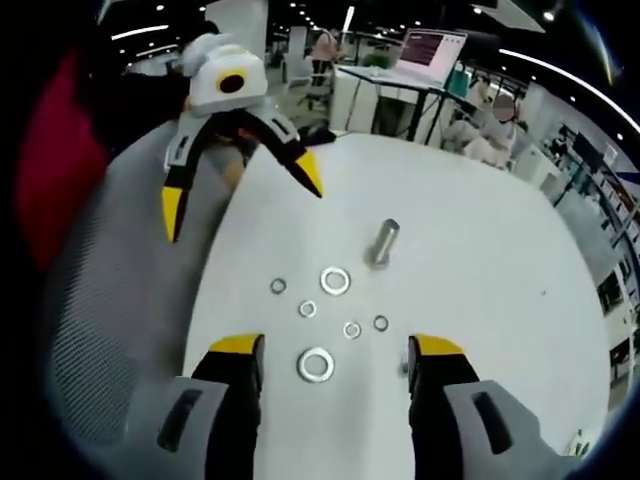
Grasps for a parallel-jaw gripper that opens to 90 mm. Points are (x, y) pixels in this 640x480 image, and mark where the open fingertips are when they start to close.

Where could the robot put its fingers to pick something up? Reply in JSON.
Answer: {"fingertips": [[364, 225], [402, 264]]}

